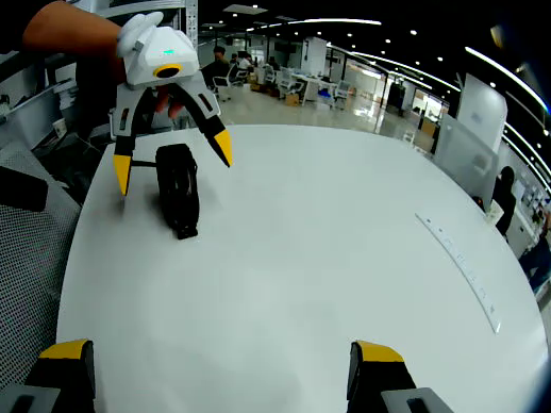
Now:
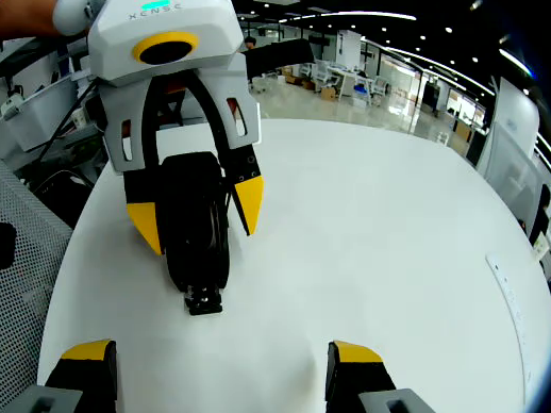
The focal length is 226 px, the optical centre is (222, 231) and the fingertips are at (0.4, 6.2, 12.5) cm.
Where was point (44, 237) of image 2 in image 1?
[58, 208]
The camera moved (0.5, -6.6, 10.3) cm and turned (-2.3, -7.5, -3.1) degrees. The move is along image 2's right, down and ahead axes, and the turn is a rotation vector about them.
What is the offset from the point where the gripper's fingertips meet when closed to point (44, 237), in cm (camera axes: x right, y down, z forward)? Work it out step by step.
Same point in image 1: (58, 208)
Lens distortion: too large to triangulate
Depth by eye: about 20.9 cm
Right of the camera: about -21.4 cm
Down from the camera: about 0.8 cm
Offset = (right, down, depth) - fingertips = (-21.4, 0.8, 20.9) - (0.4, 6.2, 12.5) = (-21.8, -5.4, 8.4) cm
If I closed now, would that point be between the fingertips? no
